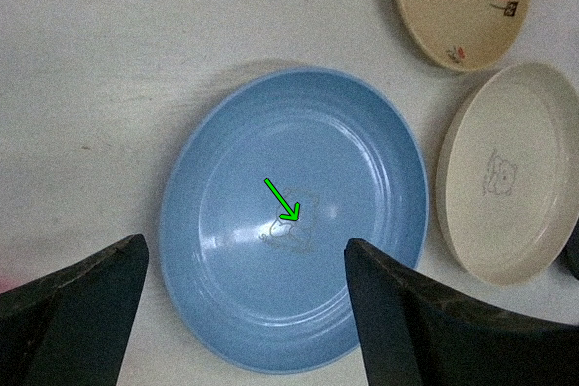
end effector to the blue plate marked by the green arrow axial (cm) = 7.9
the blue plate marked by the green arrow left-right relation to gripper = right
